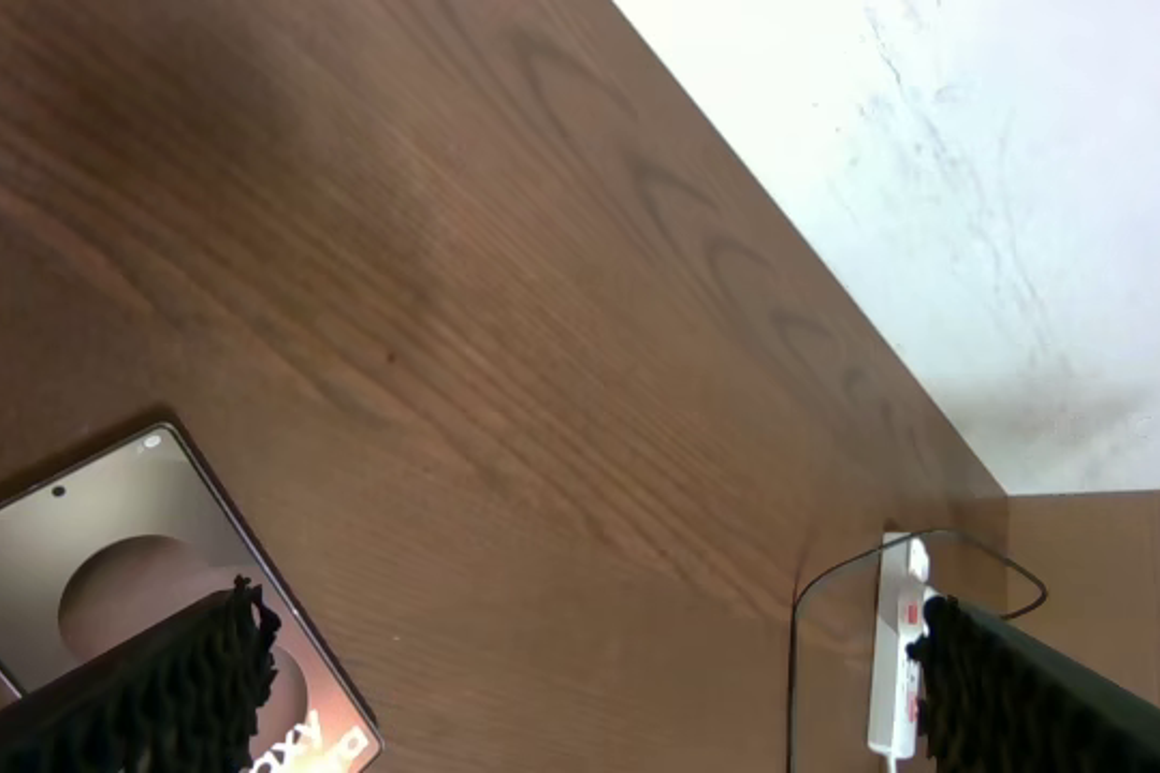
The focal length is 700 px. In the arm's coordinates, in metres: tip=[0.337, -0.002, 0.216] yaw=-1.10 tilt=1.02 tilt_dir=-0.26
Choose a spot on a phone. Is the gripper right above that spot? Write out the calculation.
Phone: at (95, 555)
Spot straight below the gripper: (137, 578)
Error right in the picture ≈ -0.013 m
Error up in the picture ≈ 0.008 m
Picture right, in the arm's axes = (cos(yaw), sin(yaw)) = (cos(-1.10), sin(-1.10)) = (0.454, -0.891)
Picture up, in the arm's axes = (-sin(yaw), cos(yaw)) = (0.891, 0.454)
Move = error right × picture right + error up × picture up = -0.013 × (0.454, -0.891) + 0.008 × (0.891, 0.454) = (0.001, 0.015) m
Goal = tip + move = (0.337, -0.002) + (0.001, 0.015) = (0.338, 0.013) m
Distance to move = √(0.001² + 0.015²) = 0.015 m
Lined up (within 0.02 m)? 0.015 < 0.02, so yes
